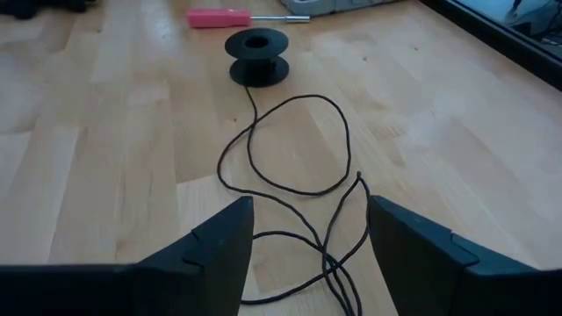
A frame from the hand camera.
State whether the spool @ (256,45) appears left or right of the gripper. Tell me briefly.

Left!

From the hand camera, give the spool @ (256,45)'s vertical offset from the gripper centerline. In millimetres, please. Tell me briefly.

Looks like 63 mm up.

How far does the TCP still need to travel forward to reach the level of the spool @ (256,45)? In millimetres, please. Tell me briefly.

Something like 232 mm.

